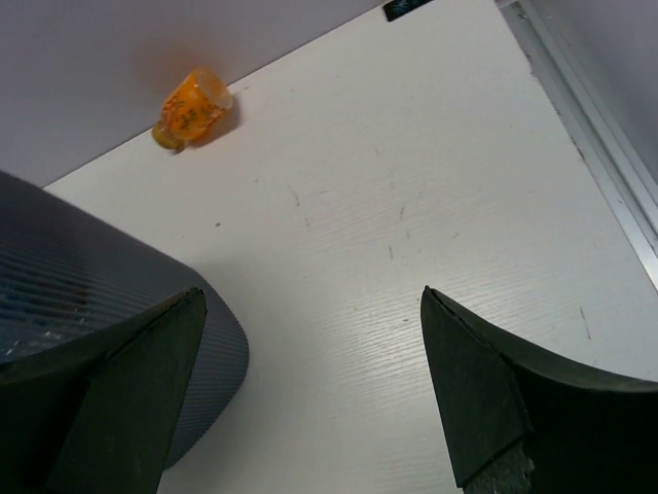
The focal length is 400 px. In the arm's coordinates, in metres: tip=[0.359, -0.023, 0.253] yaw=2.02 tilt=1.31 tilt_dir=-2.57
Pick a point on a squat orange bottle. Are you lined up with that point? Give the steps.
Squat orange bottle: pixel (202, 100)
Spot straight below the gripper: (434, 370)
Offset right in the image ~ -0.241 m
Offset up in the image ~ 0.325 m
Image right, in the arm's axes = (cos(yaw), sin(yaw)) = (cos(2.02), sin(2.02)) = (-0.434, 0.901)
Image up, in the arm's axes = (-sin(yaw), cos(yaw)) = (-0.901, -0.434)
Move = offset right * image right + offset up * image up = -0.241 * (-0.434, 0.901) + 0.325 * (-0.901, -0.434) = (-0.188, -0.358) m
Goal = tip + move = (0.359, -0.023) + (-0.188, -0.358) = (0.171, -0.381) m
Distance to move = sqrt((-0.188)**2 + (-0.358)**2) = 0.404 m
Lined up (within 0.02 m)? 0.404 >= 0.02, so no
